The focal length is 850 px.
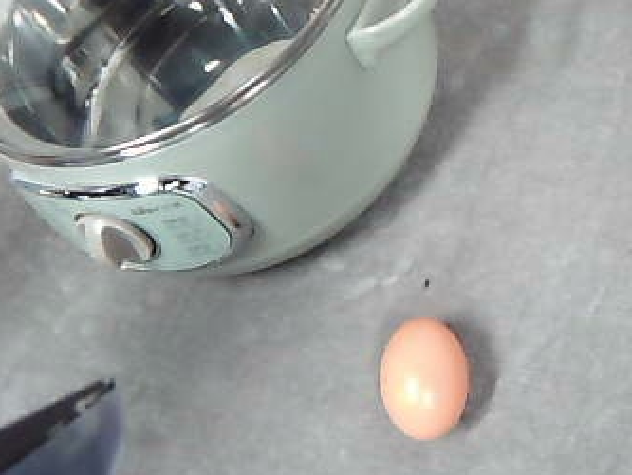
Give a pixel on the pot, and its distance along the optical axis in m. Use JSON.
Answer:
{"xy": [219, 33], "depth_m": 0.543}

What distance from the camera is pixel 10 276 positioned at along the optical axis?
58.1cm

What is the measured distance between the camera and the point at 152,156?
38.9cm

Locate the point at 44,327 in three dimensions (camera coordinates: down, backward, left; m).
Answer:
(0.055, -0.549, 0.163)

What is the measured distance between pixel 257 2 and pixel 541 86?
0.589 feet

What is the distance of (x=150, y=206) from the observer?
1.345ft

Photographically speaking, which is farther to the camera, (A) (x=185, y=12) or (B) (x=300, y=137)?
(A) (x=185, y=12)

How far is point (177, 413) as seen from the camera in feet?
1.583

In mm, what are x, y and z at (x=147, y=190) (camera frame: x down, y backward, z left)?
(-21, -405, 76)

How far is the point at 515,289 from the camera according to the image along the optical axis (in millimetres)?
434

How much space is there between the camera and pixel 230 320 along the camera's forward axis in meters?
0.498

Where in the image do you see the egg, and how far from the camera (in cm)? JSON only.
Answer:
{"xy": [424, 380], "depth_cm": 39.1}

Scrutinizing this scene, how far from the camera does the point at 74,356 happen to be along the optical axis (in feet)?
1.736

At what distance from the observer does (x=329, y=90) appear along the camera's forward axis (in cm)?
40.4

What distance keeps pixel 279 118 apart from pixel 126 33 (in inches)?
6.94

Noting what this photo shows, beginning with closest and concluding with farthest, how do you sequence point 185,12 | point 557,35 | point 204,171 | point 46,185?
point 204,171
point 46,185
point 557,35
point 185,12

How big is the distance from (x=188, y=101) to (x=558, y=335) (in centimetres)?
27.9

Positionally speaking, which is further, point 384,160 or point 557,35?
point 557,35

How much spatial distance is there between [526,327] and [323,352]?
111mm
